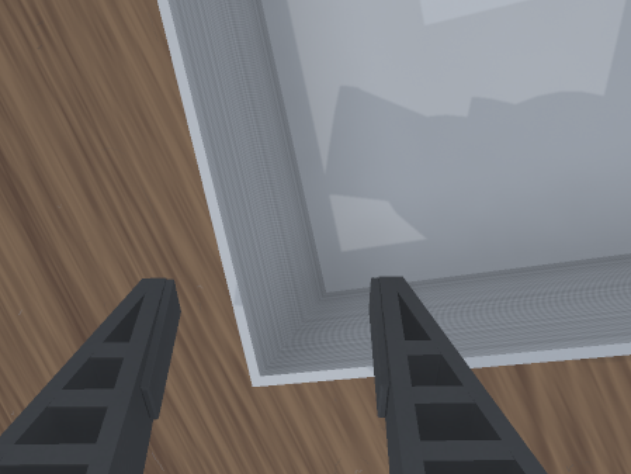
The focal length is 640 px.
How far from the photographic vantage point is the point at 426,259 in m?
0.250

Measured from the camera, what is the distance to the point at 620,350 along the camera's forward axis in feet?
0.534

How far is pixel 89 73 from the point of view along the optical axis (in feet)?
0.899

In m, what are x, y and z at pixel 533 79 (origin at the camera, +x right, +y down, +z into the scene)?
(0.077, -0.056, 0.223)

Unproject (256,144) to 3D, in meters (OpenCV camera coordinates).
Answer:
(-0.020, -0.032, 0.217)

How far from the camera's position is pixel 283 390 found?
28.6 cm

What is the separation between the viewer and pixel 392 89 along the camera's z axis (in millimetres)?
237

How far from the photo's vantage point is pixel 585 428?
252mm

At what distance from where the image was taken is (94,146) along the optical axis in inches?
11.10

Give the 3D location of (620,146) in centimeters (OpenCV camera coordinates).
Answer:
(10.6, -3.1, 22.1)

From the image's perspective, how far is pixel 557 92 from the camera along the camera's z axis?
0.222 meters

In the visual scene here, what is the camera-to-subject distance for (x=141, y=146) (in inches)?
10.86
